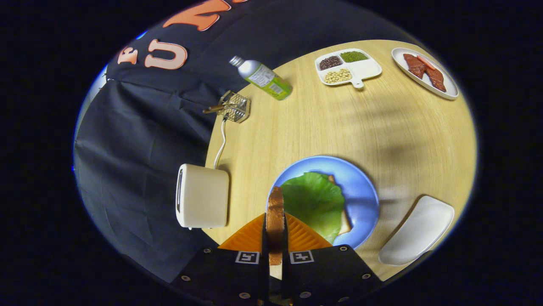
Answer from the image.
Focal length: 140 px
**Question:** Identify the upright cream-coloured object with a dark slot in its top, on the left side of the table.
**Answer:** a toaster

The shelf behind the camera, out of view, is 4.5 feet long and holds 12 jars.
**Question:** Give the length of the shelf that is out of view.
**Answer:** 4.5 feet

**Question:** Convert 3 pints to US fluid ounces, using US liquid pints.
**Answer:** Three US liquid pints equal 48 US fluid ounces.

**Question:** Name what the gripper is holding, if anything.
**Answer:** a thin brown piece of food

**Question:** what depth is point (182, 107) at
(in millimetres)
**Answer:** 816

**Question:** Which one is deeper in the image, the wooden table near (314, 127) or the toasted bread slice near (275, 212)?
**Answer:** wooden table

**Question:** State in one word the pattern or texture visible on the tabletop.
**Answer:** woodgrain

